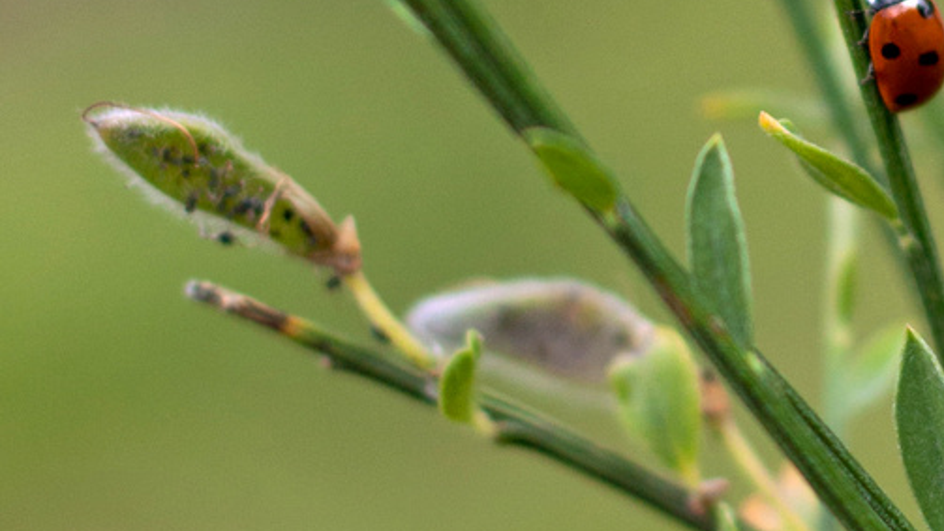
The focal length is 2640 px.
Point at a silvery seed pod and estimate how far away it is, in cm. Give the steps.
Pixel: (222, 184)
Opposite edges: (87, 111), (359, 259)
Size in pixels = sqrt((359 - 87)^2 + (259 - 111)^2) = 310 px
Physical size ≈ 1.4 cm
Distance = focal length * physical size / size in pixels = 2640 * 1.4 / 310 = 11.9 cm
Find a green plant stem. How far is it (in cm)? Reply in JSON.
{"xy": [603, 470], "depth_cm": 12.9}
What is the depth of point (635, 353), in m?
0.140
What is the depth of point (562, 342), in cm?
14.0
